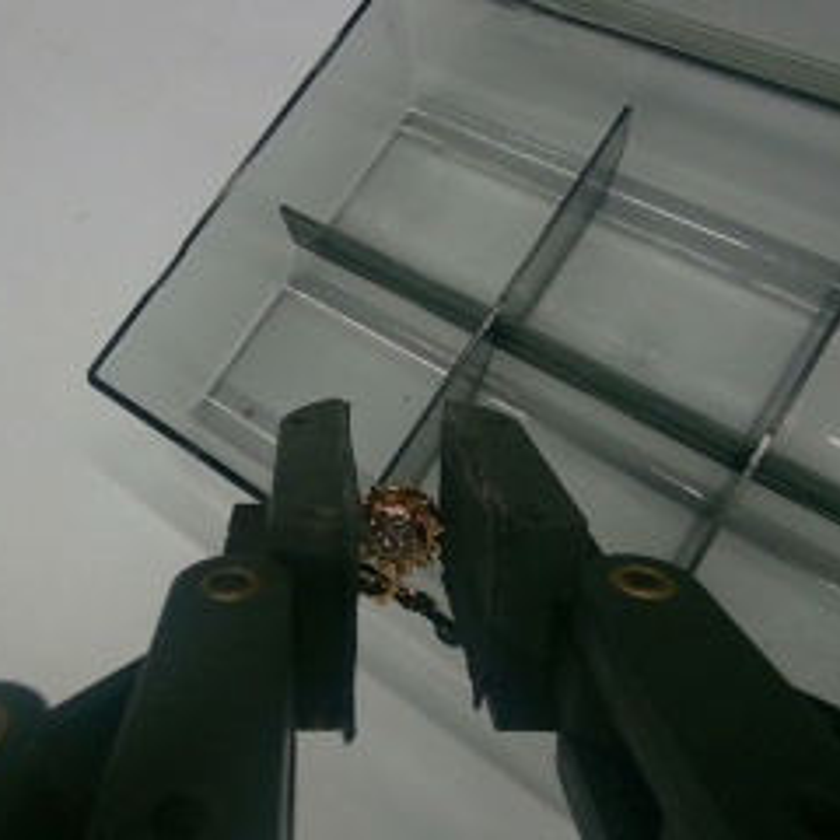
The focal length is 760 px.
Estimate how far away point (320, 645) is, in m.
0.075
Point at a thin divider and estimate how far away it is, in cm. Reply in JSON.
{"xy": [789, 386], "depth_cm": 16.3}
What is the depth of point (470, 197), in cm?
19.8
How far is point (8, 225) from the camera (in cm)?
23.8
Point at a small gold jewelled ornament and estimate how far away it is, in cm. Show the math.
Location: (397, 540)
Opposite edges: (402, 488), (402, 586)
Apparent size = 586 - 488 = 98 px
Actual size ≈ 1.2 cm
Distance from the camera = focal length × actual size / apparent size = 760 × 1.2 / 98 = 9.3 cm
